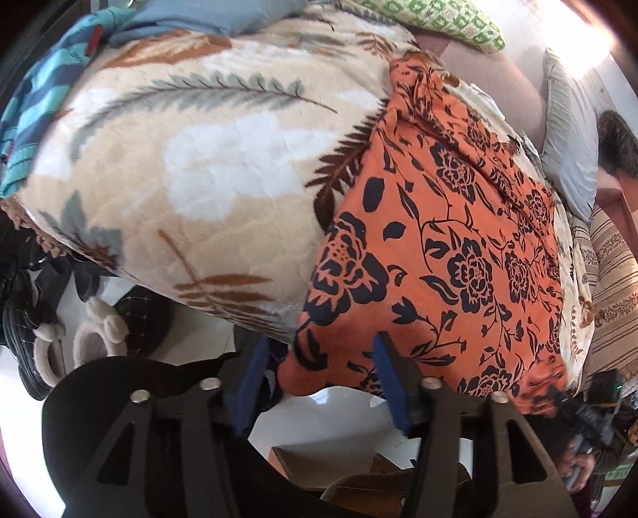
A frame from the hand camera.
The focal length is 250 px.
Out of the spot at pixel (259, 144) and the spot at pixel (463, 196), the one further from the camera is the spot at pixel (463, 196).
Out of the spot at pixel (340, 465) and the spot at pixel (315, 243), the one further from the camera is the spot at pixel (340, 465).
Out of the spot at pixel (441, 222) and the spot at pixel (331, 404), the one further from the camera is the spot at pixel (331, 404).
